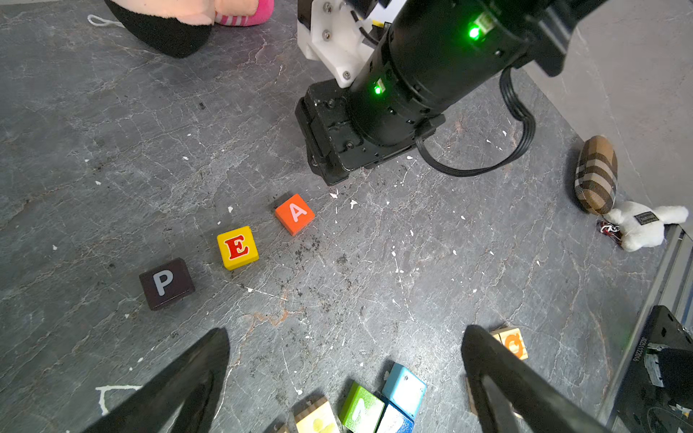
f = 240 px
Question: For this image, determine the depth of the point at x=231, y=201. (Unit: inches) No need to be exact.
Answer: Looks like 10 inches.

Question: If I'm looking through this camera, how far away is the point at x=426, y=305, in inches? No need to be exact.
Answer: The depth is 11 inches.

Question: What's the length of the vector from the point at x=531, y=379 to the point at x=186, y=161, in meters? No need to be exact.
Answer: It comes to 0.30 meters.

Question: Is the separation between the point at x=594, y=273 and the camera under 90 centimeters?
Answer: yep

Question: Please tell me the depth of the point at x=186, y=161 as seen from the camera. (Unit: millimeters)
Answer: Close to 250 millimeters.

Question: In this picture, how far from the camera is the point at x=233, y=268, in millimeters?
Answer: Depth: 221 millimeters.

